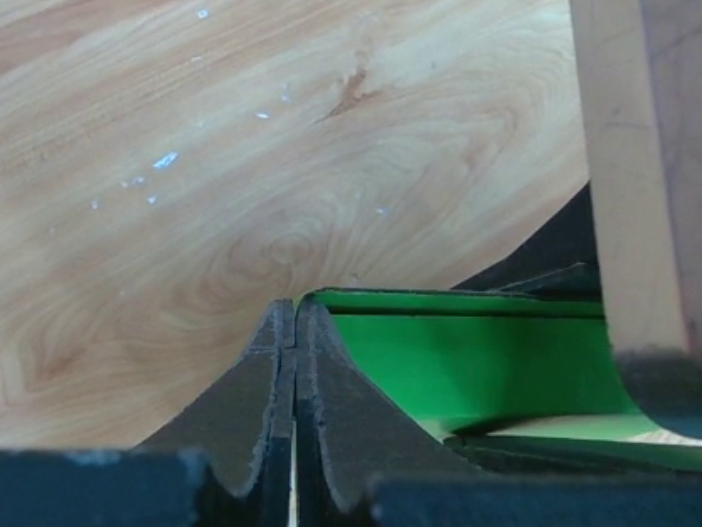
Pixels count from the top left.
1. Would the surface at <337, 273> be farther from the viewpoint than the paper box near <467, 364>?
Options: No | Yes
Yes
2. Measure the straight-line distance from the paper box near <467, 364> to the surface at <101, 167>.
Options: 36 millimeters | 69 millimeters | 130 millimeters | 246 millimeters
130 millimeters
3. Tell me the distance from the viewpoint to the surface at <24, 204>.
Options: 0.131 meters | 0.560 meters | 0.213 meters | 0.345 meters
0.213 meters
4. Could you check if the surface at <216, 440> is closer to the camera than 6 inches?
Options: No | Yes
Yes
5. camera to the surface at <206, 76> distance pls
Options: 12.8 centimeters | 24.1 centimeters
24.1 centimeters
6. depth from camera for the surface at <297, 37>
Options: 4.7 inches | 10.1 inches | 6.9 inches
10.1 inches
